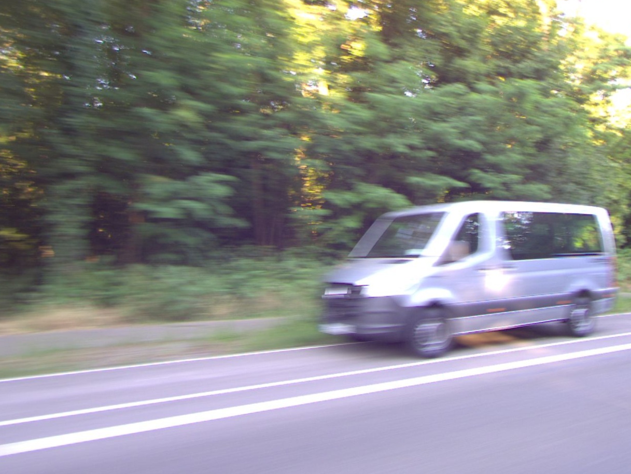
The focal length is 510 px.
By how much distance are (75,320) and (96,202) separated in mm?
7634

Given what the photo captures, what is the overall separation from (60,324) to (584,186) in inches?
671

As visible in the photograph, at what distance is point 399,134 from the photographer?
15.7m

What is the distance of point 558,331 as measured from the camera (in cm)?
946

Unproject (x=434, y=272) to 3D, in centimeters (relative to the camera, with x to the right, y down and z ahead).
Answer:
(172, 49, 740)

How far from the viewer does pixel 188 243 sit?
43.3ft

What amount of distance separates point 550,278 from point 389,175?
886cm

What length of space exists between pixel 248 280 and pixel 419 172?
22.5ft

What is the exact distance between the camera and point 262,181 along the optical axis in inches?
771

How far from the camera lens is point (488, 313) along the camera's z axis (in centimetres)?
797

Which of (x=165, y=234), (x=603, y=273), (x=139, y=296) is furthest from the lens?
(x=165, y=234)

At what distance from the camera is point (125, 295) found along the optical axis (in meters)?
11.1

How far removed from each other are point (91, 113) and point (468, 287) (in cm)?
903

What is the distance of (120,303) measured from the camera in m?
11.0

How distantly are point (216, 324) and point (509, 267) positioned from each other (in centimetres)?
571

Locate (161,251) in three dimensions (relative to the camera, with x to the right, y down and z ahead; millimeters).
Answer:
(-4701, 403, 15491)

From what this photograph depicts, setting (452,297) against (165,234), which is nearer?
(452,297)

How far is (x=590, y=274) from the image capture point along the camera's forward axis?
9.49 metres

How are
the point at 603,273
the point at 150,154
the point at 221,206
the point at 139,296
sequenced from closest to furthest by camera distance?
the point at 603,273, the point at 139,296, the point at 221,206, the point at 150,154

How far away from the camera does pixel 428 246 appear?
755 cm

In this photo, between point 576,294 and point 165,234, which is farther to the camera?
point 165,234

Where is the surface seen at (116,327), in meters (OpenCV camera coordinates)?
(-3.91, 1.72, 10.01)

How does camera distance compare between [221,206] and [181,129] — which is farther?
[221,206]
